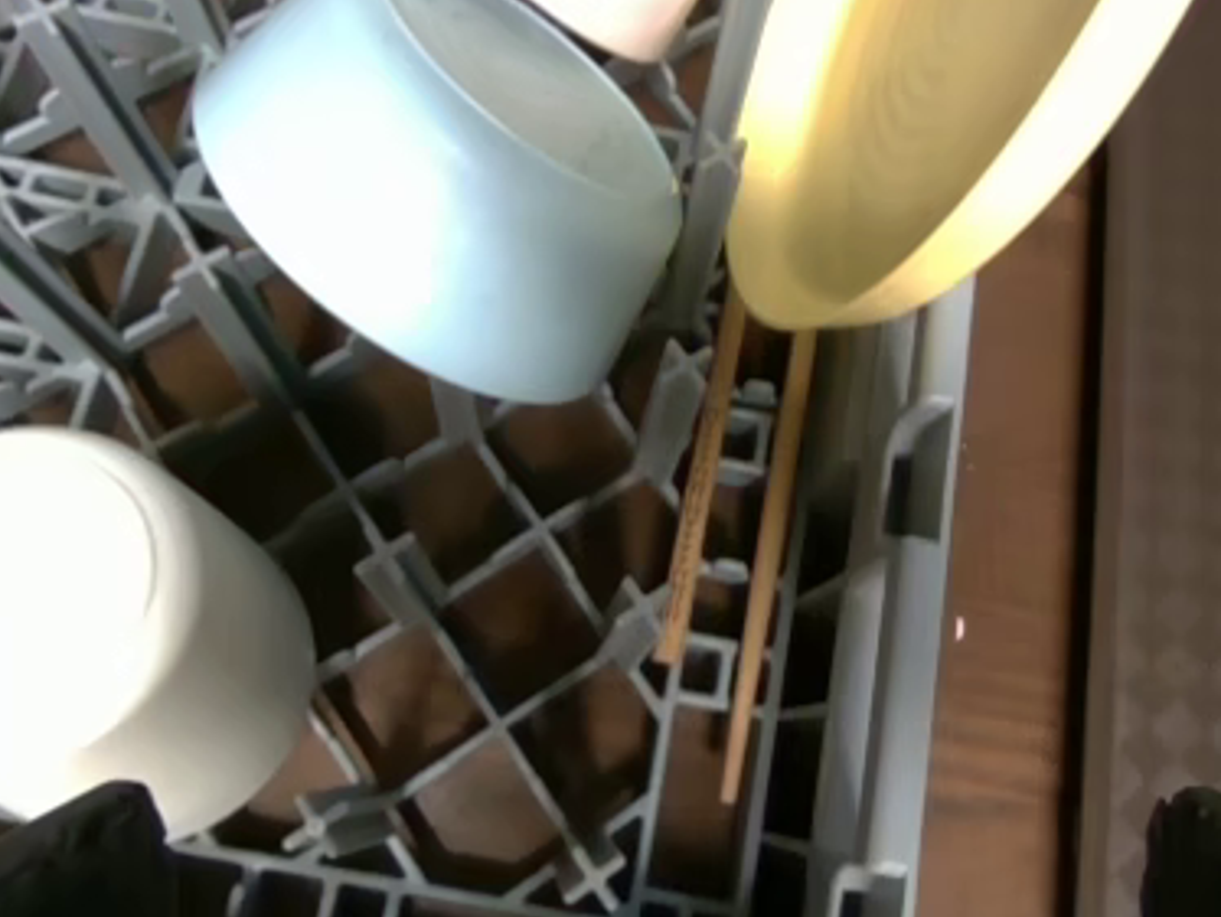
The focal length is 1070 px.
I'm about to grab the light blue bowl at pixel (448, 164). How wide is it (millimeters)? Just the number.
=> 102
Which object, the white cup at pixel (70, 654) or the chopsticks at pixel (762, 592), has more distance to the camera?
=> chopsticks
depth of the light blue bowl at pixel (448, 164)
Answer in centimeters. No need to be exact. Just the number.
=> 21
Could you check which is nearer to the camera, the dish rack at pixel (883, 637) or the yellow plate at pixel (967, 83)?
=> dish rack
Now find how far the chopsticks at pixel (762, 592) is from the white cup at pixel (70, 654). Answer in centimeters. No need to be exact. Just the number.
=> 17
